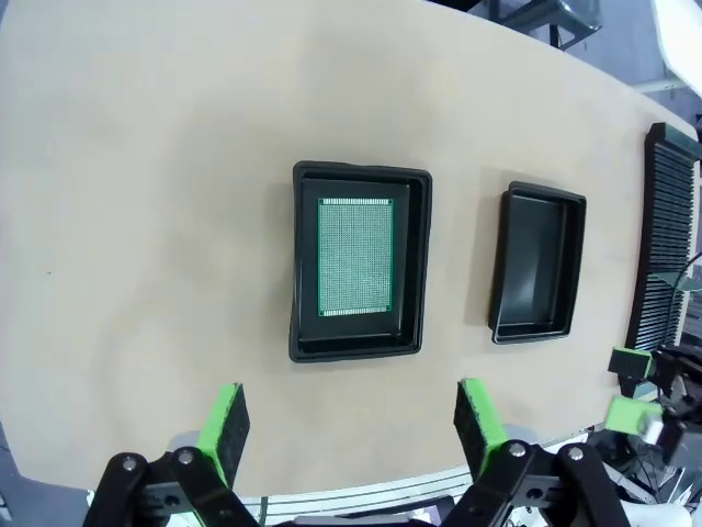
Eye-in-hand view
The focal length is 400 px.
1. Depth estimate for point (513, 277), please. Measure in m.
0.463 metres
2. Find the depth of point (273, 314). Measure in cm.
38.9 centimetres
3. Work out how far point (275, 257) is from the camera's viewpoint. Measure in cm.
38.0 centimetres
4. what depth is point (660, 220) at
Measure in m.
0.521 metres
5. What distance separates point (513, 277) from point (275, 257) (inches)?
11.4 inches
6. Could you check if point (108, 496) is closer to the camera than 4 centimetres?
No
